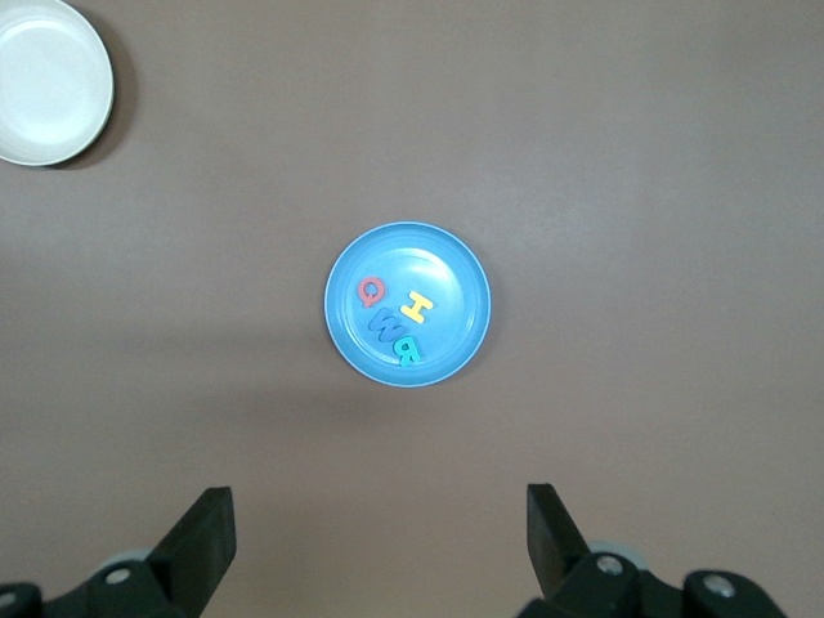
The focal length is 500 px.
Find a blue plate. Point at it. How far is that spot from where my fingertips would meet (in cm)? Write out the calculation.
Where the fingertips would meet: pixel (382, 492), depth ≈ 16.4 cm
Blue plate: pixel (407, 303), depth ≈ 61.2 cm
Ahead = object depth - fingertip depth = 61.2 - 16.4 = 44.8 cm
Right of the fingertips ≈ 0.2 cm
Down from the fingertips ≈ -6.9 cm
Distance = sqrt(ahead^2 + right^2 + down^2) = sqrt(44.8^2 + 0.2^2 + (-6.9)^2) = 45.3 cm
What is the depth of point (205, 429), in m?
0.644
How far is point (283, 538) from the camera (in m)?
0.654
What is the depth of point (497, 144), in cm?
59.7
